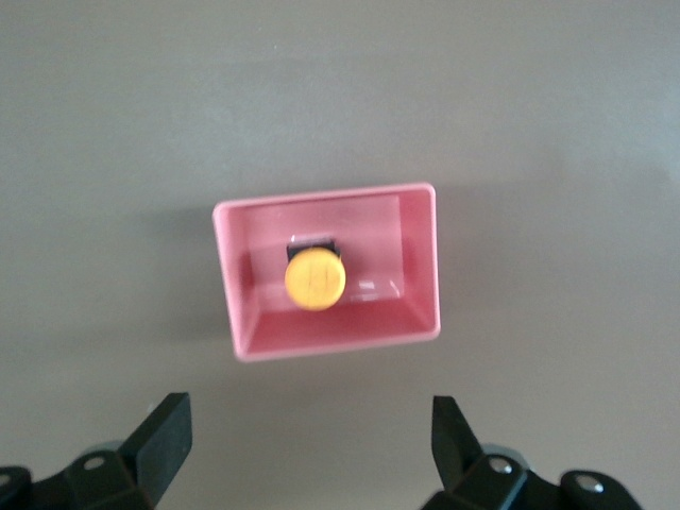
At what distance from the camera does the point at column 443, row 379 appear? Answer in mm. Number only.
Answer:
378
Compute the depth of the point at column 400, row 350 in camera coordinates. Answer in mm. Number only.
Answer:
367
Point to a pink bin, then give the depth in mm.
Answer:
column 429, row 266, 292 millimetres
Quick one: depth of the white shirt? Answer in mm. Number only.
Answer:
not found
